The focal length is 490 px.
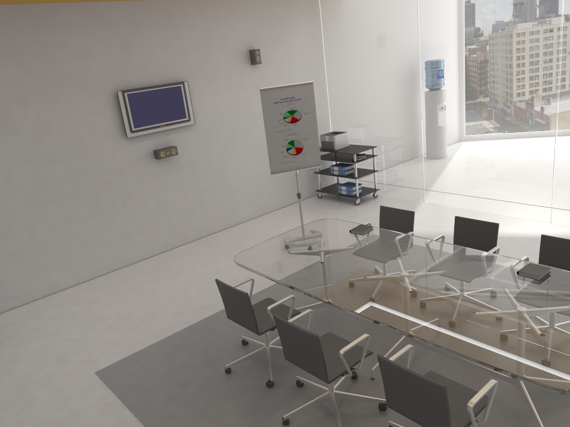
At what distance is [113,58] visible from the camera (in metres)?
6.06

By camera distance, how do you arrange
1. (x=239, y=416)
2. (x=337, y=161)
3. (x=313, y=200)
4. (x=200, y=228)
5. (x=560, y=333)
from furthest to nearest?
(x=313, y=200) > (x=337, y=161) > (x=200, y=228) > (x=239, y=416) > (x=560, y=333)

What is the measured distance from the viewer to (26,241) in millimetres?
5743

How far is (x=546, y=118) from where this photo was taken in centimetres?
596

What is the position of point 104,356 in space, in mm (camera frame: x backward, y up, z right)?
(-4551, -1321, -1665)

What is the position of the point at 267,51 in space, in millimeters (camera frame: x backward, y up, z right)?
(-7565, 2478, -269)

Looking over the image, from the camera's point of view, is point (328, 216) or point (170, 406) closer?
point (170, 406)

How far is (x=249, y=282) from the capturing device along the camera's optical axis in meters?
5.68

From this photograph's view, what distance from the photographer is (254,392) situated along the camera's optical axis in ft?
12.5

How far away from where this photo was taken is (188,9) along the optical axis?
6.60 metres

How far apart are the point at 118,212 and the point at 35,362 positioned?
7.54 ft

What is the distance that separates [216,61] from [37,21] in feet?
7.74

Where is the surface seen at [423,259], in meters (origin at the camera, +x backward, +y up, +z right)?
(-4.03, -0.37, 1.13)

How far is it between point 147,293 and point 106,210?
51.7 inches

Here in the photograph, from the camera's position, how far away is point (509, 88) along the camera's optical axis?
20.3 ft

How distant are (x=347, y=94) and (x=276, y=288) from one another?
161 inches

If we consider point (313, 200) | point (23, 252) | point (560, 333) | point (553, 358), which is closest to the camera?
point (553, 358)

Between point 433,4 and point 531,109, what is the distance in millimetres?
1931

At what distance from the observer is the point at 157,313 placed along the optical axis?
524 centimetres

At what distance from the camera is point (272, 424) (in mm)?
3452

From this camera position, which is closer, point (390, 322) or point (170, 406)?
point (390, 322)

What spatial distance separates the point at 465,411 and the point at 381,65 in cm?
585

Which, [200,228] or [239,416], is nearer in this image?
[239,416]
